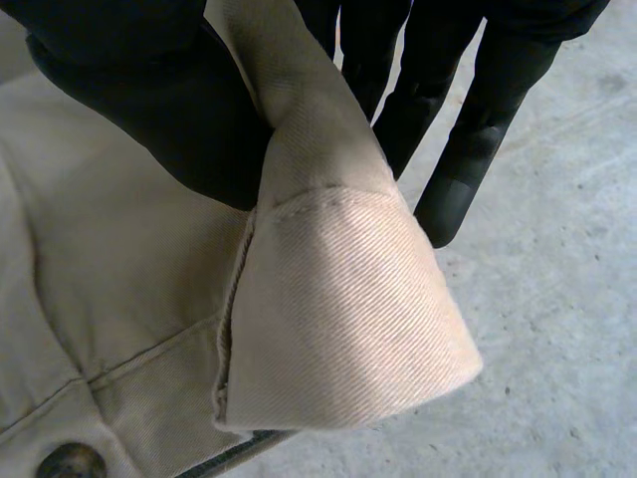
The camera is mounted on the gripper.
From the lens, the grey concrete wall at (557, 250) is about 68 cm away.
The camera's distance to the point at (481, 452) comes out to 62 cm.
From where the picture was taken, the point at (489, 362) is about 65 cm away.
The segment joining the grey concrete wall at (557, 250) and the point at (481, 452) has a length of 36 cm.
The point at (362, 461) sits 65 cm from the camera.
